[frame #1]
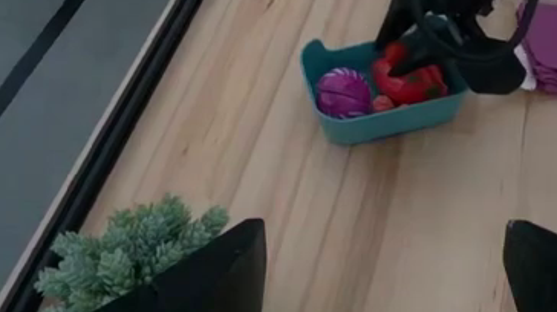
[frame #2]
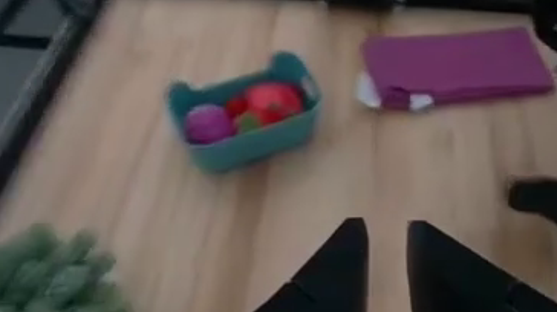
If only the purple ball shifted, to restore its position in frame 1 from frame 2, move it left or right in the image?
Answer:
right
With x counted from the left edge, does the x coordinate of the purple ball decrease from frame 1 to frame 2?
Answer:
yes
